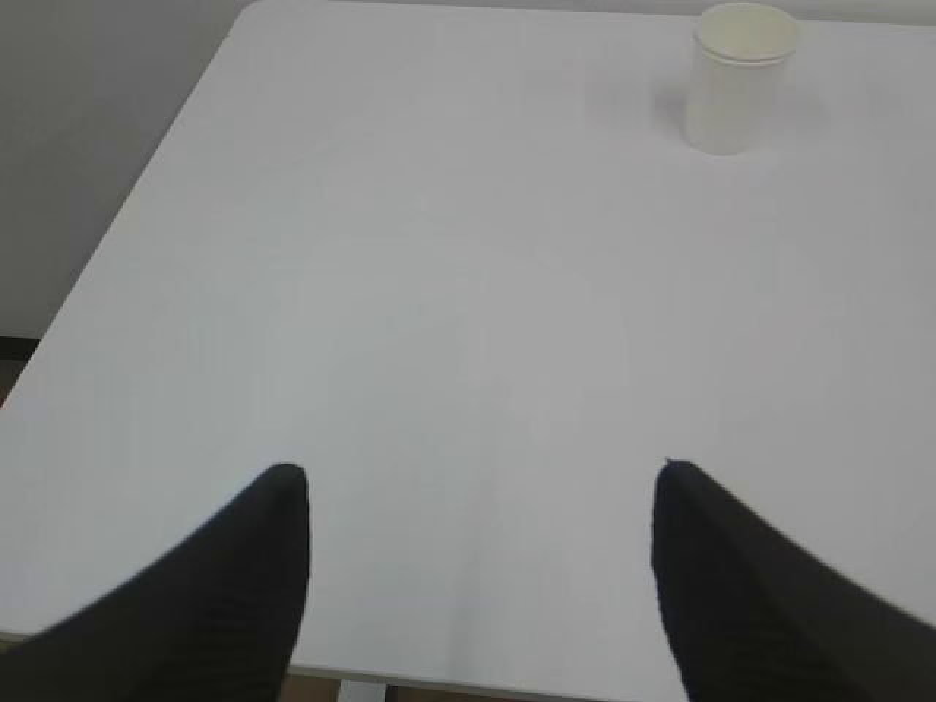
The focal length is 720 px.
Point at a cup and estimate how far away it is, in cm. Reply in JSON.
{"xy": [742, 76], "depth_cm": 48.5}
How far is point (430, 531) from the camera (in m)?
0.36
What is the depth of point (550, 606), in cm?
33.7
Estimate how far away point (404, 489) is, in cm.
37.6
